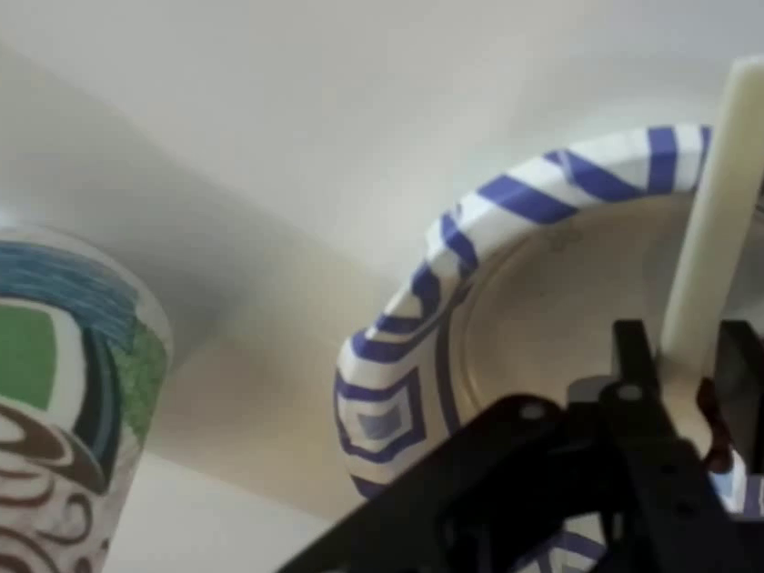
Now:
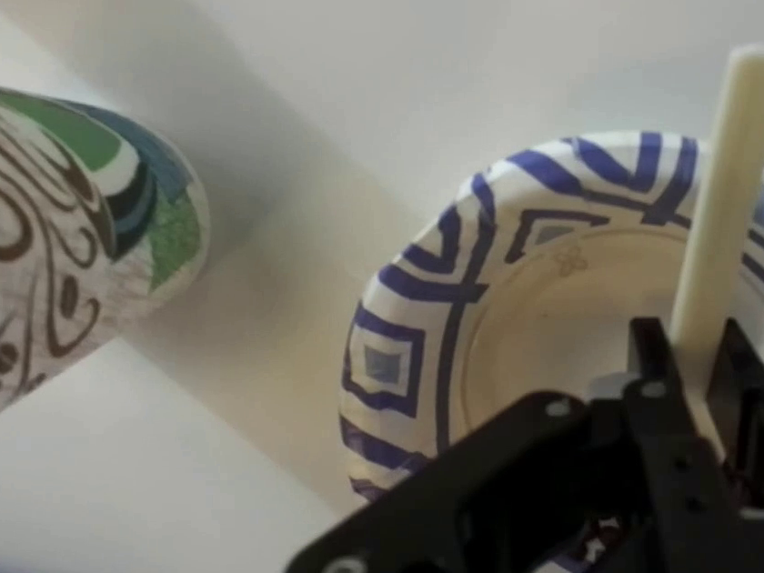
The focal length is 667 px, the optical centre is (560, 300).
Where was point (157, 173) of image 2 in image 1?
[103, 327]
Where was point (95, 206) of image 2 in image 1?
[69, 454]
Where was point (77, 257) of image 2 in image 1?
[78, 533]
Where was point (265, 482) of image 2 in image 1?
[285, 519]
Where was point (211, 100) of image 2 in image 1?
[130, 196]
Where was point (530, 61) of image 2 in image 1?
[522, 124]
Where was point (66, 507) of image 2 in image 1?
hidden
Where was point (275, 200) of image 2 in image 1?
[238, 291]
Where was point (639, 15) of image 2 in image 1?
[652, 62]
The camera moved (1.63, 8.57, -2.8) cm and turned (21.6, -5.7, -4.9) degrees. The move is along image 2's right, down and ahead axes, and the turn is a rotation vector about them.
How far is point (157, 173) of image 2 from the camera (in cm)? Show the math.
In image 1: (103, 327)
Lens distortion: small
With the camera's turn undone = (103, 327) rotated by (-21.6, 5.7, 4.9) degrees = (153, 546)
Shift in y = 546 - 173 = 373 px
Pixels from centre = 546 - 300 = 246 px
Depth = (focal length * move down - pixels from centre * move ahead) / shift = (667 * 8.57 - 246 * (-2.8)) / 373 = (5716.19 - (-688.8)) / 373 = 6404.99 / 373 = 17.2 cm
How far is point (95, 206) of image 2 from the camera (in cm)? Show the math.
In image 1: (69, 454)
Lens distortion: small
With the camera's turn undone = (69, 454) rotated by (-21.6, 5.7, 4.9) degrees = (75, 688)
Shift in y = 688 - 206 = 482 px
Pixels from centre = 688 - 300 = 388 px
Depth = (focal length * move down - pixels from centre * move ahead) / shift = (667 * 8.57 - 388 * (-2.8)) / 482 = (5716.19 - (-1086.4)) / 482 = 6802.59 / 482 = 14.1 cm
